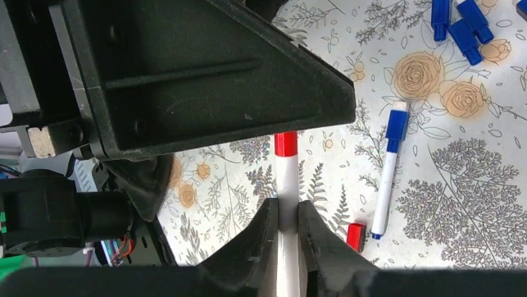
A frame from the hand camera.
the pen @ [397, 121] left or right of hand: right
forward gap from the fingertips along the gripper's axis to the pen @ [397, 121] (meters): 0.12
